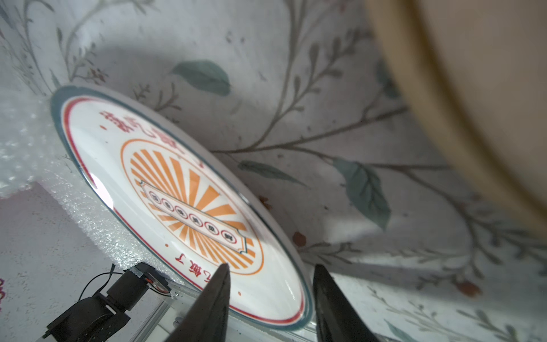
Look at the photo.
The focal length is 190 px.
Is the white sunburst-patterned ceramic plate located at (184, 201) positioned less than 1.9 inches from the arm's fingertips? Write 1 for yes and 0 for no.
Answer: 0
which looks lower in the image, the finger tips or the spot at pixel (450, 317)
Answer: the spot at pixel (450, 317)
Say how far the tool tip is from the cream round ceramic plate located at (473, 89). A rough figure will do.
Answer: 10 centimetres
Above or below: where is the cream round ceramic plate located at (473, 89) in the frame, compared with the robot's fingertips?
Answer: above
